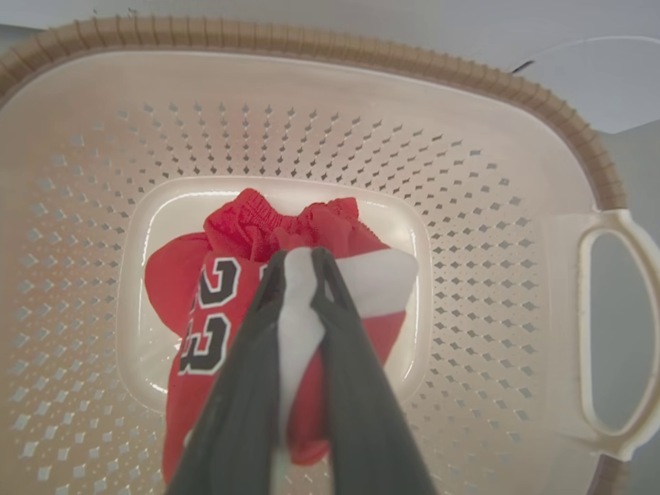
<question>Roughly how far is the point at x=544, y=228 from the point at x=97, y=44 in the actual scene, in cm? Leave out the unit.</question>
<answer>25.5</answer>
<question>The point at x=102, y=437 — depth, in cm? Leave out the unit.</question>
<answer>19.1</answer>
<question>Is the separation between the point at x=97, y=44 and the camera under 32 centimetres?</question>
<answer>Yes</answer>
